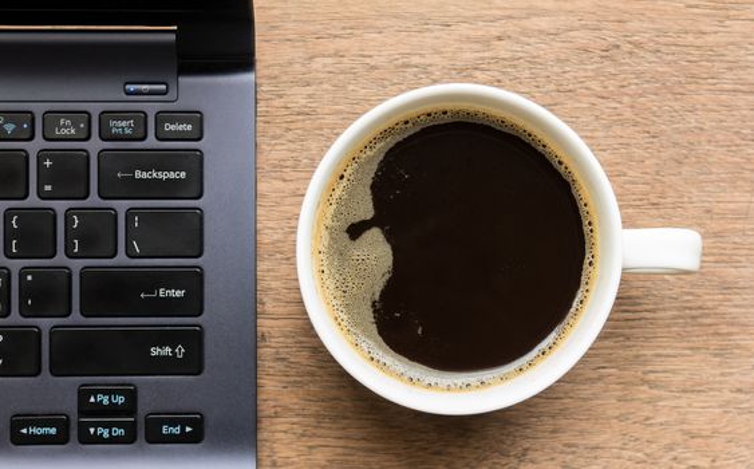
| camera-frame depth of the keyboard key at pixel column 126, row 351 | 44 cm |
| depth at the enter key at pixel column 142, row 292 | 44 cm |
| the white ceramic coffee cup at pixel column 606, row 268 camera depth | 43 cm |
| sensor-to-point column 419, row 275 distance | 44 cm |
